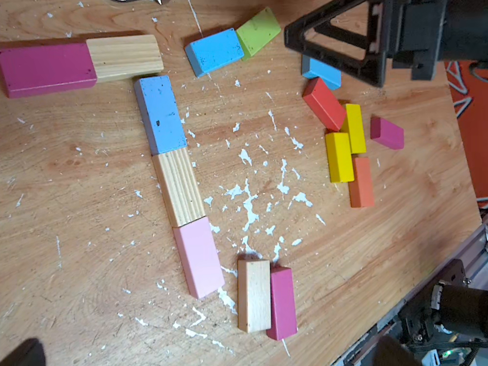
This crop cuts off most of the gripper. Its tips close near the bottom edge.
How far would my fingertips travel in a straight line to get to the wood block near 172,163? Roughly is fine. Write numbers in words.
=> Nineteen centimetres.
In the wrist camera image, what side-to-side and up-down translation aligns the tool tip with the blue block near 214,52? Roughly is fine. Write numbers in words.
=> Right: one centimetre, then up: four centimetres.
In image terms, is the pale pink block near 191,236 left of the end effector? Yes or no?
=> Yes.
